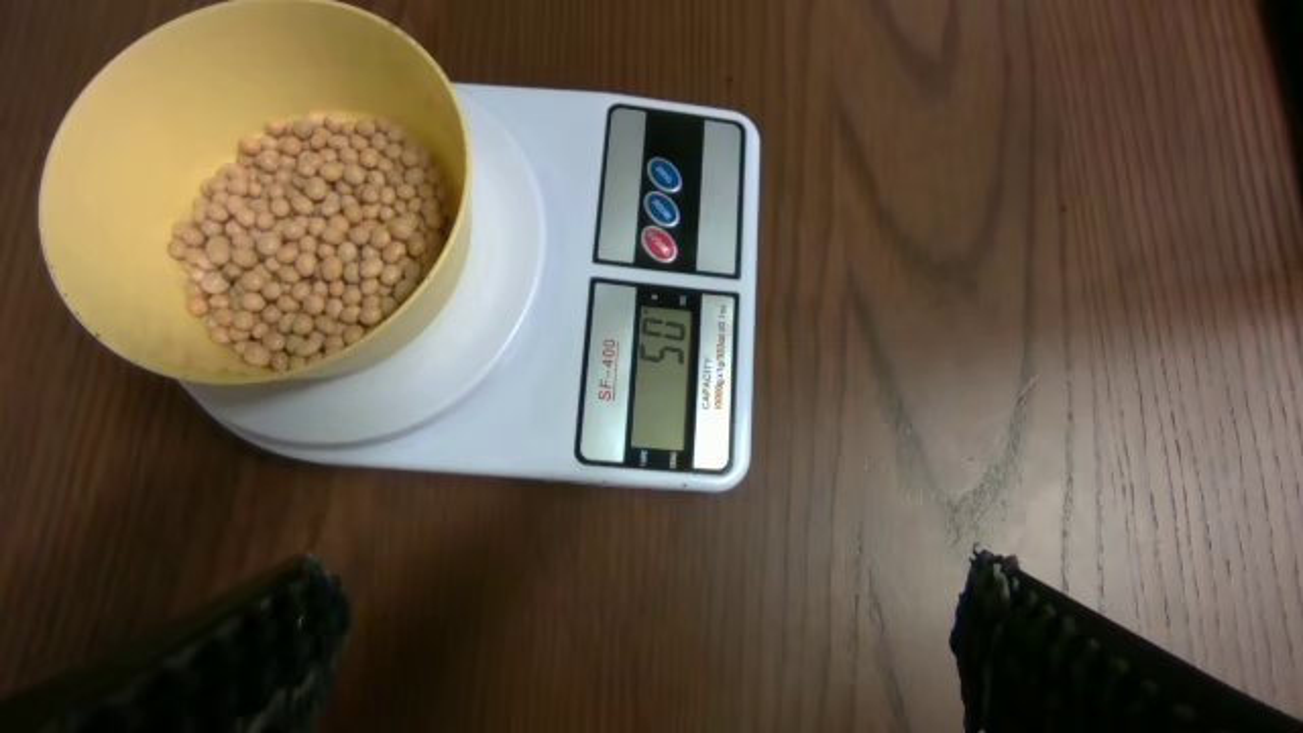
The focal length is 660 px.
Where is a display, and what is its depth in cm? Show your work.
Position in the image: (662, 322)
Opposite edges: (657, 449), (666, 307)
Apparent span = √((666 − 657)² + (449 − 307)²) = 142 px
True span ≈ 5.2 cm
Depth = focal length × true span / apparent span = 660 × 5.2 / 142 = 24.2 cm
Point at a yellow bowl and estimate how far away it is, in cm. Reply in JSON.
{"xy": [251, 62], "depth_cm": 21.0}
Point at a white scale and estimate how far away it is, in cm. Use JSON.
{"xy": [573, 377], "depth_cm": 23.5}
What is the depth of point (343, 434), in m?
0.217
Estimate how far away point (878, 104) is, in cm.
28.7
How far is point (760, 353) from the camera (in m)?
0.261
